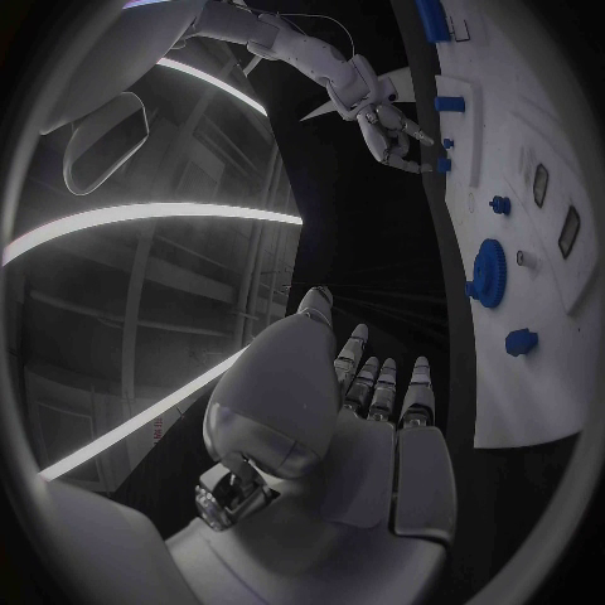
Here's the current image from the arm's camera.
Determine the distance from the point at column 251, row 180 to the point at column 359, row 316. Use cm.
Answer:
about 235.3 cm
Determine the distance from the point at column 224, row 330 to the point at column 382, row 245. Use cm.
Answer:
about 207.2 cm
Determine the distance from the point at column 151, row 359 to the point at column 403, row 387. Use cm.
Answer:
about 240.0 cm
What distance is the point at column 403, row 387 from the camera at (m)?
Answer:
about 0.649 m
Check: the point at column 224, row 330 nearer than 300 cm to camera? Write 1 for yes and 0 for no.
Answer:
1
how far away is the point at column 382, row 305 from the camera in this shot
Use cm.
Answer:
about 96.4 cm
